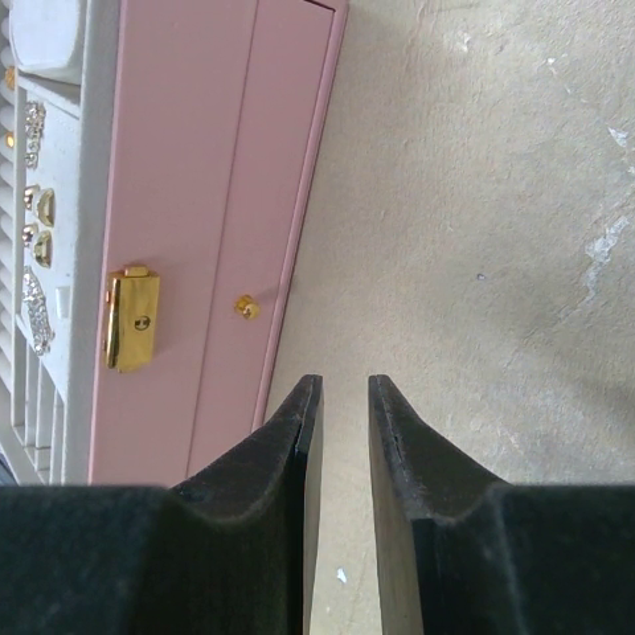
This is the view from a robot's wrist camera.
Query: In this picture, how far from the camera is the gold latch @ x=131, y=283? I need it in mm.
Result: about 184 mm
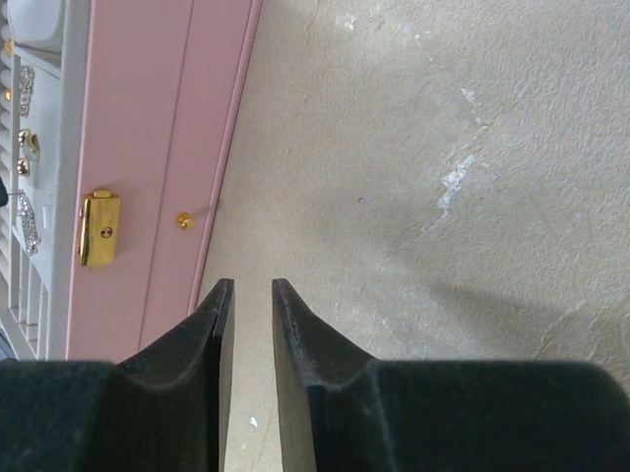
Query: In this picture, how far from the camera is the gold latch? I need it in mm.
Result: about 183 mm
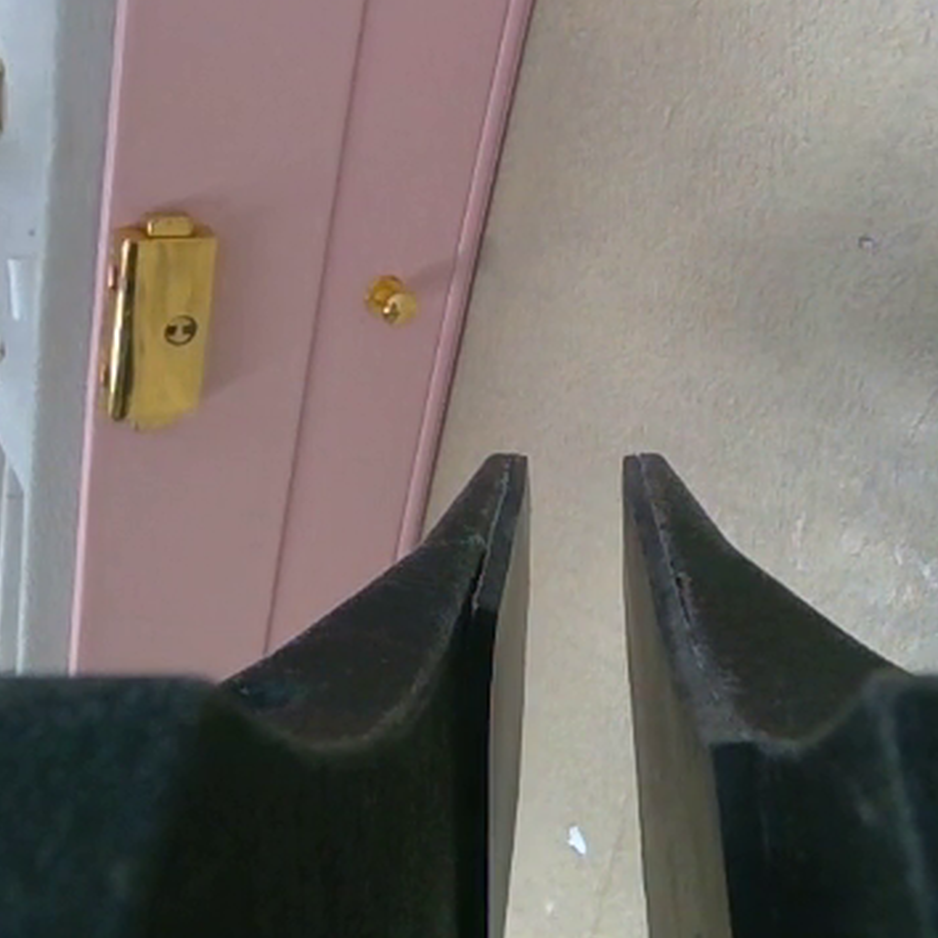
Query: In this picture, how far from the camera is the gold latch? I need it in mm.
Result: about 183 mm
